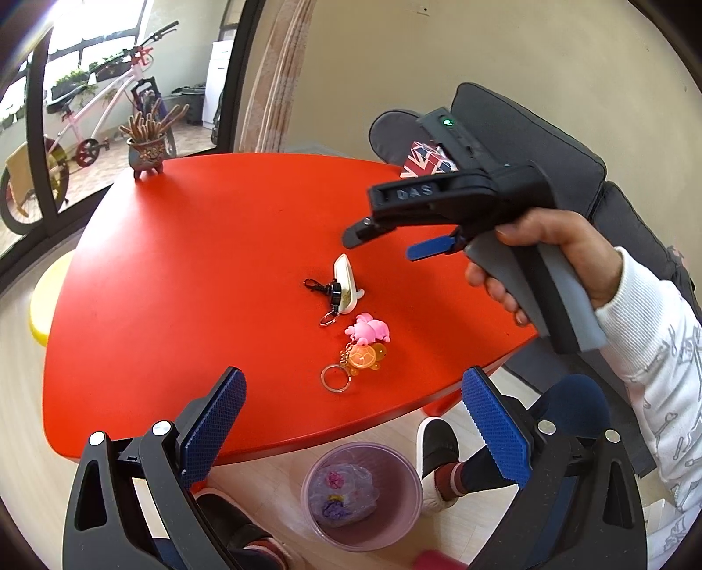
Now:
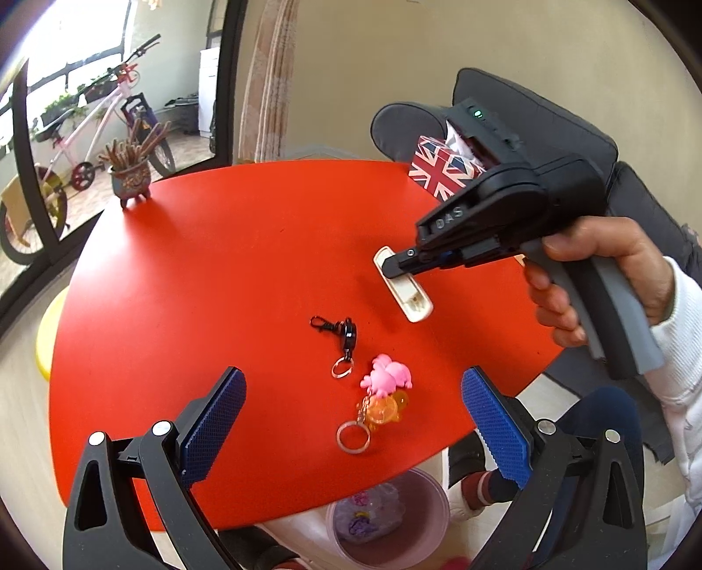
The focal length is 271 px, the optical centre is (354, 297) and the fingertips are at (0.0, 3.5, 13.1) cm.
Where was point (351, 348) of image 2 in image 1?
[337, 303]
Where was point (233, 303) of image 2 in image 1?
[236, 266]
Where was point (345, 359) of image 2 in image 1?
[331, 312]
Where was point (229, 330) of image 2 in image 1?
[230, 287]
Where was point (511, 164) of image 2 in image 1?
[469, 170]
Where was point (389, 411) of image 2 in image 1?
[368, 358]
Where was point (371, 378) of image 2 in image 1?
[354, 328]
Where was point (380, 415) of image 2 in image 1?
[361, 360]
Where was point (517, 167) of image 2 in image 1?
[474, 173]
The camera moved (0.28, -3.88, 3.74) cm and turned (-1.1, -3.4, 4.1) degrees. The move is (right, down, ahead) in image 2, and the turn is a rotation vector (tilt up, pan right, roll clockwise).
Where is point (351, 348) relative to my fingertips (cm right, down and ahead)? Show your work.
Same point in image 1: (337, 303)
Lens distortion: small
Corrected for the turn = (337, 303) rotated by (1.1, 3.4, -4.1) degrees = (353, 298)
Disparity in y = 298 - 348 = -50 px
Pixels from centre = 298 - 297 = 1 px
Depth = (focal length * move down - pixels from centre * move ahead) / disparity = (271 * (-3.88) - 1 * 3.74) / (-50) = (-1051.48 - 3.74) / (-50) = -1055.22 / (-50) = 21.1 cm
Right of the camera = (x - centre x) * depth / focal length = (351 - 354) * 21.1 / 271 = -0.2 cm
Down from the camera = (y - centre y) * depth / focal length = (348 - 297) * 21.1 / 271 = 4.0 cm
Offset = (right, down, depth) - fingertips = (-0.2, 4.0, 21.1) - (0.0, 3.5, 13.1) = (-0.2, 0.5, 8.0) cm
Is that point where the fingertips would close? no
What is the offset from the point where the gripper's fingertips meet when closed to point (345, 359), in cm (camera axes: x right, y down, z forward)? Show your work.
Same point in image 1: (331, 312)
Lens distortion: small
Corrected for the turn = (331, 312) rotated by (1.1, 3.4, -4.1) degrees = (348, 308)
Disparity in y = 308 - 359 = -51 px
Pixels from centre = 308 - 297 = 11 px
Depth = (focal length * move down - pixels from centre * move ahead) / disparity = (271 * (-3.88) - 11 * 3.74) / (-51) = (-1051.48 - 41.14) / (-51) = -1092.62 / (-51) = 21.4 cm
Right of the camera = (x - centre x) * depth / focal length = (345 - 354) * 21.4 / 271 = -0.7 cm
Down from the camera = (y - centre y) * depth / focal length = (359 - 297) * 21.4 / 271 = 4.9 cm
Offset = (right, down, depth) - fingertips = (-0.7, 4.9, 21.4) - (0.0, 3.5, 13.1) = (-0.7, 1.4, 8.3) cm
Is that point where the fingertips would close? no
